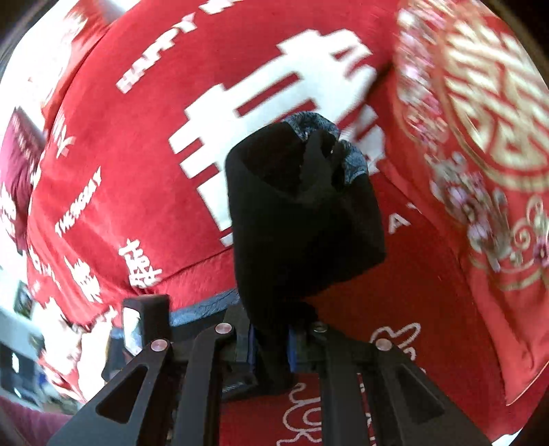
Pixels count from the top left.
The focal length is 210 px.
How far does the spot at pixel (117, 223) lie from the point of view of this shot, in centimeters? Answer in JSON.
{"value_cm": 39.0}
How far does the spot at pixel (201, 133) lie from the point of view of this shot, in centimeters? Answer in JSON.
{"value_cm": 28.8}
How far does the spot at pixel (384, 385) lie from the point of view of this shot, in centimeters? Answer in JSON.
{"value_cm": 4.6}
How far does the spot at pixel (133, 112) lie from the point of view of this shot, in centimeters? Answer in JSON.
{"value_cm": 27.3}
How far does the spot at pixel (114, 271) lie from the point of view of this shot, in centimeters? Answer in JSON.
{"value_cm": 47.3}
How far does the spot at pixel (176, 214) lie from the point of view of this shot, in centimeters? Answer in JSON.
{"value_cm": 35.5}
